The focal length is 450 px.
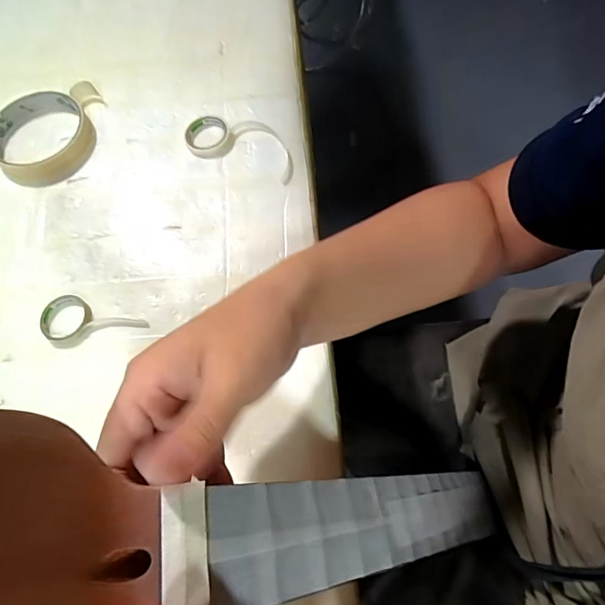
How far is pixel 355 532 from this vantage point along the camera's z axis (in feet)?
0.75

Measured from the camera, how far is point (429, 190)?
319mm

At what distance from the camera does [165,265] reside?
0.33 metres

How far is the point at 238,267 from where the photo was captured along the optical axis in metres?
0.32

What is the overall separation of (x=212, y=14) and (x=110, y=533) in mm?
436

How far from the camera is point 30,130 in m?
0.39

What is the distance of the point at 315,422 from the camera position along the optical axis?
0.925 feet

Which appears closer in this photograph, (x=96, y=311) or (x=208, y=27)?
(x=96, y=311)

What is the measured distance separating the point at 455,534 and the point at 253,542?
0.21 m

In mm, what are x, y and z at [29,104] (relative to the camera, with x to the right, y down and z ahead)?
(-242, -176, 385)

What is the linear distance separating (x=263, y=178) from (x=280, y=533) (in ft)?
0.83

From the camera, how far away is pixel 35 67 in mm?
411

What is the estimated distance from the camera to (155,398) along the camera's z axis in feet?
0.58

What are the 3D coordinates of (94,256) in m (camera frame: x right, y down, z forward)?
(-0.157, -0.034, 0.332)

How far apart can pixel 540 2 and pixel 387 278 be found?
146.0cm

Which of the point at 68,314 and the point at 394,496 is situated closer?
the point at 394,496

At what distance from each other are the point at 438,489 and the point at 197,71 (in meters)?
0.40

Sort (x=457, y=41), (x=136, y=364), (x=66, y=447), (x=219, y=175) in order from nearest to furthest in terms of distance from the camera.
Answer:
(x=66, y=447) < (x=136, y=364) < (x=219, y=175) < (x=457, y=41)

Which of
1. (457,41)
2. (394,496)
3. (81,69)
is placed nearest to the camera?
(394,496)

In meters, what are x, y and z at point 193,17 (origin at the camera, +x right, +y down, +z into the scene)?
(-0.102, -0.266, 0.410)

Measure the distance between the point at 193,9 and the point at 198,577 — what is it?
0.45 metres

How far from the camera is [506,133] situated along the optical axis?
1612 millimetres
